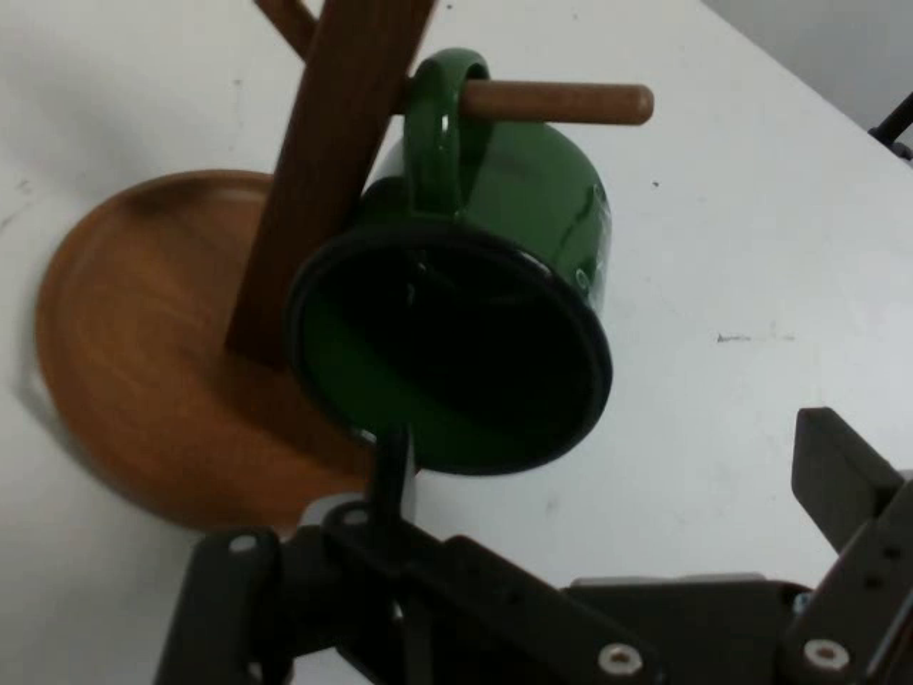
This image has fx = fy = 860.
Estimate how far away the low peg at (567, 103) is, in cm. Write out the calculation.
True size: about 4.5 cm
Opposite edges: (461, 101), (653, 105)
Size in pixels = sqrt((653 - 461)^2 + (105 - 101)^2) = 192 px
Distance = focal length * true size / size in pixels = 860 * 4.5 / 192 = 20.2 cm
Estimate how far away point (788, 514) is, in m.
0.377
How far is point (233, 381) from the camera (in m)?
0.291
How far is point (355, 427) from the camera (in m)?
0.250
